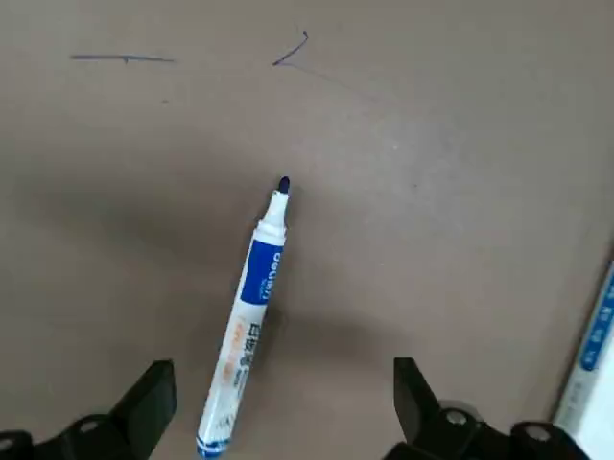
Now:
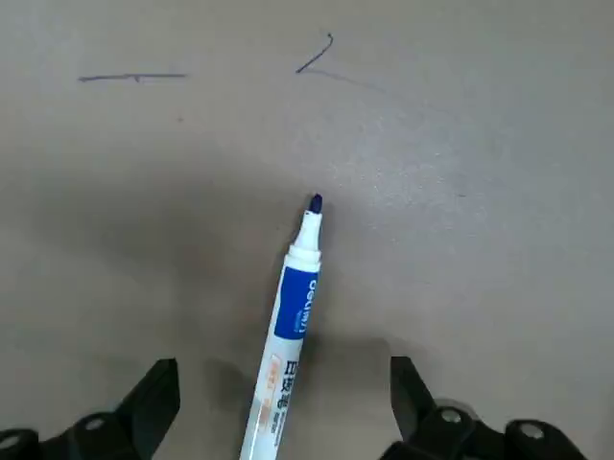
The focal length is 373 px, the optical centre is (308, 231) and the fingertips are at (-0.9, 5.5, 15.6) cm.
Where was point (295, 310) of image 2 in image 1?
[259, 279]
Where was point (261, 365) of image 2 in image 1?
[227, 327]
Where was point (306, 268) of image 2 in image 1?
[272, 242]
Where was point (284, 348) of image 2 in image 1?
[248, 312]
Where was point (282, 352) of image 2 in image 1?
[247, 315]
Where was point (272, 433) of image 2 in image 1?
[235, 388]
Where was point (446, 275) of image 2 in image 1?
[399, 259]
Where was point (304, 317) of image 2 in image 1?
[268, 285]
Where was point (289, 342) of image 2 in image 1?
[253, 307]
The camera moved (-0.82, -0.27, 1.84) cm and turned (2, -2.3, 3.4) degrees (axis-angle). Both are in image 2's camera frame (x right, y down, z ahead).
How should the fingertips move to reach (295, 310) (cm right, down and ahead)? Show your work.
In image 1: (259, 279)
Lens distortion: small
With the camera's turn undone = (259, 279) rotated by (-2, 2.3, -3.4) degrees = (277, 294)
Shift in x = 277 - 295 = -18 px
Pixels from centre = 277 - 308 = -31 px
Depth = (focal length × move right - pixels from centre × move ahead) / shift = (373 × (-0.82) - (-31) × 1.84) / (-18) = (-305.86 - (-57.04)) / (-18) = -248.82 / (-18) = 13.8 cm
Right of the camera = (x - centre x) × depth / focal length = (295 - 308) × 13.8 / 373 = -0.5 cm
Down from the camera = (y - centre y) × depth / focal length = (310 - 231) × 13.8 / 373 = 2.9 cm
Offset = (right, down, depth) - fingertips = (-0.5, 2.9, 13.8) - (-0.9, 5.5, 15.6) = (0.4, -2.6, -1.8) cm
Between the fingers? no
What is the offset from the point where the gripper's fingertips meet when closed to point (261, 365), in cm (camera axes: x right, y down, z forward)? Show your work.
In image 1: (227, 327)
Lens distortion: small
With the camera's turn undone = (227, 327) rotated by (-2, 2.3, -3.4) degrees = (248, 344)
Shift in y = 344 - 365 = -21 px
Pixels from centre = 344 - 231 = 113 px
Depth = (focal length × move down - pixels from centre × move ahead) / shift = (373 × (-0.27) - 113 × 1.84) / (-21) = (-100.71 - 207.92) / (-21) = -308.63 / (-21) = 14.7 cm
Right of the camera = (x - centre x) × depth / focal length = (261 - 308) × 14.7 / 373 = -1.9 cm
Down from the camera = (y - centre y) × depth / focal length = (365 - 231) × 14.7 / 373 = 5.3 cm
Offset = (right, down, depth) - fingertips = (-1.9, 5.3, 14.7) - (-0.9, 5.5, 15.6) = (-1.0, -0.2, -0.9) cm
Between the fingers? yes
